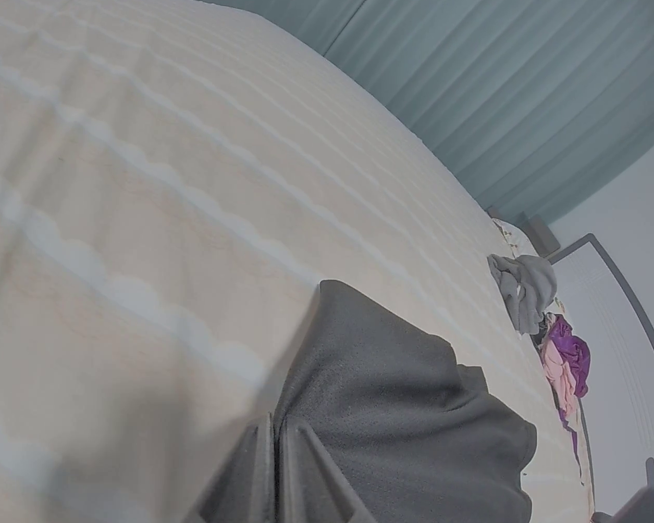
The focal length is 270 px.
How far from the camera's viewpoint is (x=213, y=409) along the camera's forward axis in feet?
0.311

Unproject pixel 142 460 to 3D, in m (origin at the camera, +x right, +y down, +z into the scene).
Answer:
(-0.062, 0.070, 0.066)

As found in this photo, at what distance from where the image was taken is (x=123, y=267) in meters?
0.100

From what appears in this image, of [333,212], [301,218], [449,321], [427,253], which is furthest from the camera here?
[427,253]

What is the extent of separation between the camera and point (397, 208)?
36.9cm

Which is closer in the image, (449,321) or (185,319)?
(185,319)

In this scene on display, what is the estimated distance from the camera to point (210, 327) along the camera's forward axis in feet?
0.374

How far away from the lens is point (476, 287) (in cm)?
43.7

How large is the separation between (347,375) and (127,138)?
197mm

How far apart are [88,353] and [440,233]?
47.8 centimetres

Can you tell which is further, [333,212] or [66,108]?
[333,212]

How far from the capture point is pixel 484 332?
360 mm

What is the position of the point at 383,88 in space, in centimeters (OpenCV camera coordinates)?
(32.8, -92.2, 133.2)

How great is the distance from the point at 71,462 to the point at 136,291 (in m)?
0.074

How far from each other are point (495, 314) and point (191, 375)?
50.5 cm

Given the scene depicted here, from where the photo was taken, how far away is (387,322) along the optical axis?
0.181m

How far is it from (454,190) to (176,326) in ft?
3.271

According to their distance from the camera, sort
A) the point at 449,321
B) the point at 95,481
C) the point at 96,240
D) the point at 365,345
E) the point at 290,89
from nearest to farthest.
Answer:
the point at 95,481 < the point at 96,240 < the point at 365,345 < the point at 449,321 < the point at 290,89

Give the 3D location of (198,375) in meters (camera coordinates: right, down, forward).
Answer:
(-0.053, 0.048, 0.098)

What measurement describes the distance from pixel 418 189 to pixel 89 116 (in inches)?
20.53

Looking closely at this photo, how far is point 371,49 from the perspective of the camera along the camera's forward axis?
121.2 centimetres

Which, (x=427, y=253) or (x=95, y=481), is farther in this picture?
(x=427, y=253)

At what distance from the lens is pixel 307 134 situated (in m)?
0.319
